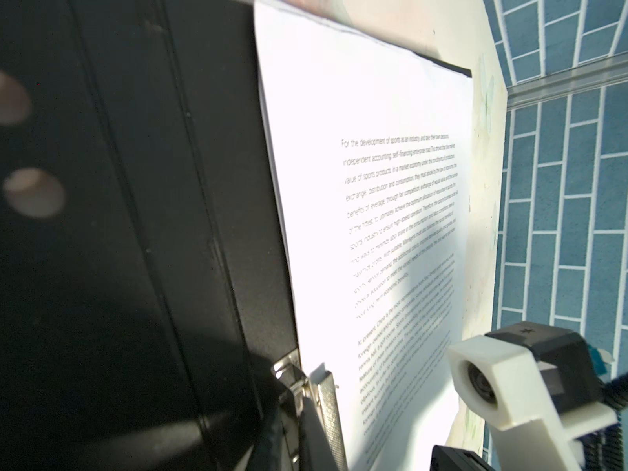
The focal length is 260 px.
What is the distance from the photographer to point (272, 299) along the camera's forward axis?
9.0 cm

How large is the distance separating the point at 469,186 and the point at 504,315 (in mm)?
422

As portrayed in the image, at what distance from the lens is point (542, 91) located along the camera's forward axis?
0.588 m

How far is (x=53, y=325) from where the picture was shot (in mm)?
47

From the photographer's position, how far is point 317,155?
10.6cm

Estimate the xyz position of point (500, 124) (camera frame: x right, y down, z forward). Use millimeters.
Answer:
(332, -184, 527)

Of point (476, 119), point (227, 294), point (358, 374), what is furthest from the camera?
point (476, 119)

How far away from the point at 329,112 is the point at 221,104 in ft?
0.163

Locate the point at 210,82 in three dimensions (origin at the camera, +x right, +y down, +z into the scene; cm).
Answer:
(-2.9, -3.9, 7.2)

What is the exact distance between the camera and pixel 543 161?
0.596m

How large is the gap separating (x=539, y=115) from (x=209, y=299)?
2.484ft

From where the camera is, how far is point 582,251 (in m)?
0.555

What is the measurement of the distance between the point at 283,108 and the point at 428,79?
0.155 metres

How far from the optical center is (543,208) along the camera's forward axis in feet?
1.940

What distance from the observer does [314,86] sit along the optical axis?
0.103m

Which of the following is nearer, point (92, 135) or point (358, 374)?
point (92, 135)

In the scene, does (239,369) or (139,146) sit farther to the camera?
(239,369)

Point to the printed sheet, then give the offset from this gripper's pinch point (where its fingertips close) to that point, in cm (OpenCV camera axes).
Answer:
(369, 122), offset (3.7, -10.9, 4.8)
